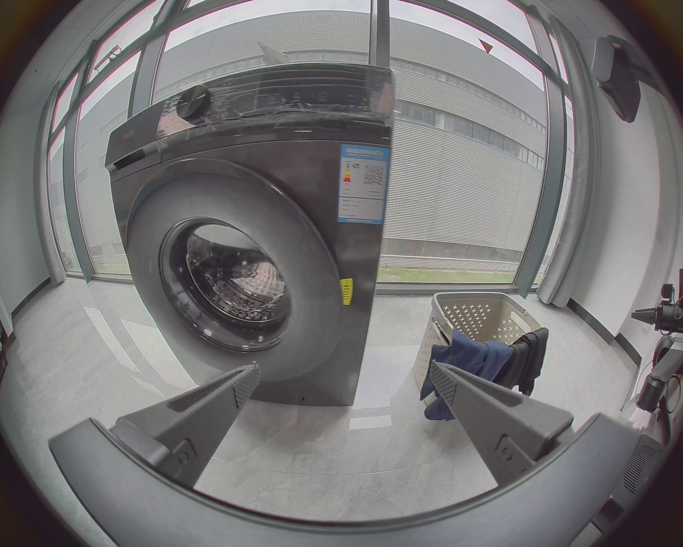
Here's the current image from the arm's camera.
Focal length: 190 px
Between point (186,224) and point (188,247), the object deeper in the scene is point (188,247).
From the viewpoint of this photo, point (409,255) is 116.4 cm away.
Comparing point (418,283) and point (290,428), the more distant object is point (418,283).
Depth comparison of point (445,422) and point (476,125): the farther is point (476,125).
